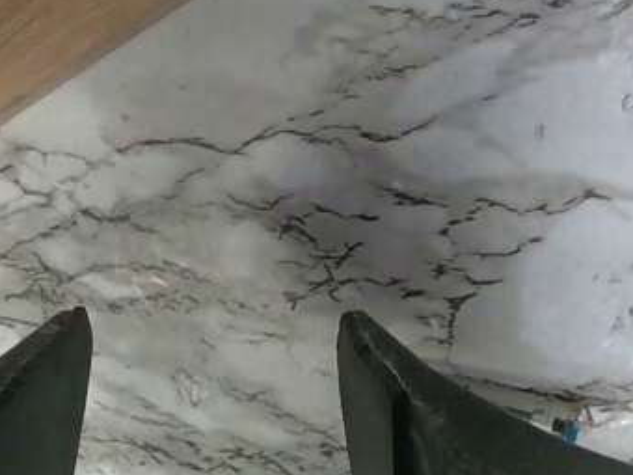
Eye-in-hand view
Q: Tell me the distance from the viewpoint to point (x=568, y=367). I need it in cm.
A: 18
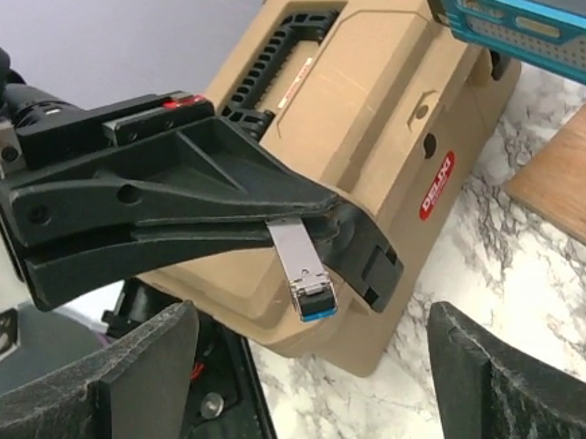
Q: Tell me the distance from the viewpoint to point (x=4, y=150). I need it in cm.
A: 20
